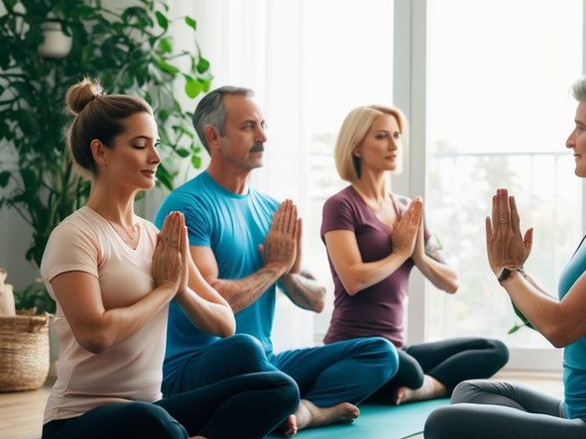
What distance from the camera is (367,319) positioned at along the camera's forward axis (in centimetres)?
441

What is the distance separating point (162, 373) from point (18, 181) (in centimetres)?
305

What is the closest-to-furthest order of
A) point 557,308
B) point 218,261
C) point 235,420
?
point 557,308
point 235,420
point 218,261

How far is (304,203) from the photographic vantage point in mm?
5717

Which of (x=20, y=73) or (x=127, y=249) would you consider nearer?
(x=127, y=249)

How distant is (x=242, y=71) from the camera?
5.85 meters

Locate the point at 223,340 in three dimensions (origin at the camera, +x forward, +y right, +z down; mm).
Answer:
(3369, -196, 343)

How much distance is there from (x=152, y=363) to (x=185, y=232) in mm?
328

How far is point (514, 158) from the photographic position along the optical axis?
5722 millimetres

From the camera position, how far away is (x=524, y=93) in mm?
5707

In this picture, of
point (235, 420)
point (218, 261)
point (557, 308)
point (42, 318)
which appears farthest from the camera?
point (42, 318)

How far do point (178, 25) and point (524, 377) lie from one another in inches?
96.0

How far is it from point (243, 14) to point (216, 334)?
293 cm

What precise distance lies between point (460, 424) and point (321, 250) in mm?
3327

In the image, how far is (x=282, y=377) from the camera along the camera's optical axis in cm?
304

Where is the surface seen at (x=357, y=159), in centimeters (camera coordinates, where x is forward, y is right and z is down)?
(452, 25, -23)

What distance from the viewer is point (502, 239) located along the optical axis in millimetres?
2677

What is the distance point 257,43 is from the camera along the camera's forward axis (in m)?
5.84

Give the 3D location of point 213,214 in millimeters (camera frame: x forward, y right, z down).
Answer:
(3823, -253, -15)

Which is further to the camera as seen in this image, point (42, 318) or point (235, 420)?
point (42, 318)

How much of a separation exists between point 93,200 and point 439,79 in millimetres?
3201

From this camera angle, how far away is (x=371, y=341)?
4107 millimetres

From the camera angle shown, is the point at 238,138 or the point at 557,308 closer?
the point at 557,308
